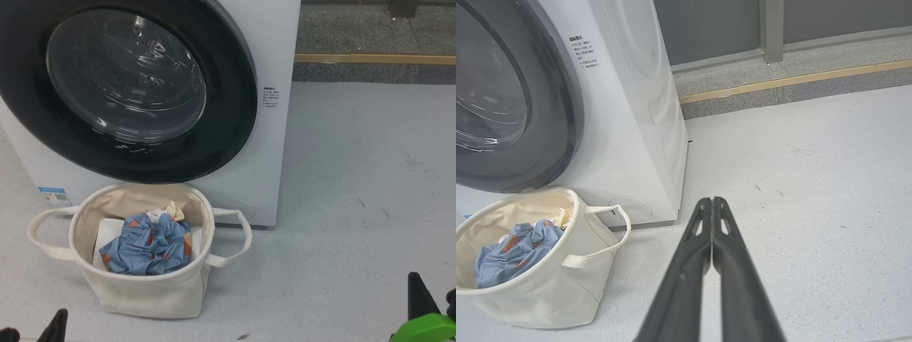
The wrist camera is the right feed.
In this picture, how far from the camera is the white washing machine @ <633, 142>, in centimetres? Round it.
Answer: 48 cm
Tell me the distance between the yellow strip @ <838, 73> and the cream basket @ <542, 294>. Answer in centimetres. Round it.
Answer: 123 cm
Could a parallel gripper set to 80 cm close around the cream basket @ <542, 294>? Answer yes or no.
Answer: Yes
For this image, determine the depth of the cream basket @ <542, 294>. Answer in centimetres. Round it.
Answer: 39 cm
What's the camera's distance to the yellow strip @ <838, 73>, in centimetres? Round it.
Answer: 102 cm
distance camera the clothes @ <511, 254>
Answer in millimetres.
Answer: 428 mm
